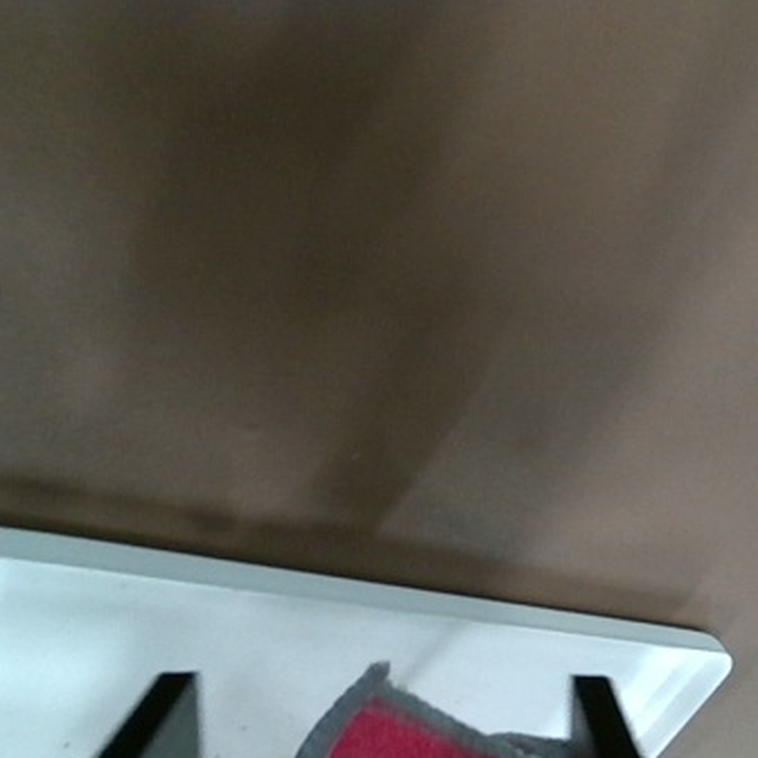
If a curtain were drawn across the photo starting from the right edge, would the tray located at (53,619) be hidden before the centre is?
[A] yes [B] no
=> B
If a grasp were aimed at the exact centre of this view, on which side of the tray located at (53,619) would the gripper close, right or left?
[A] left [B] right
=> B
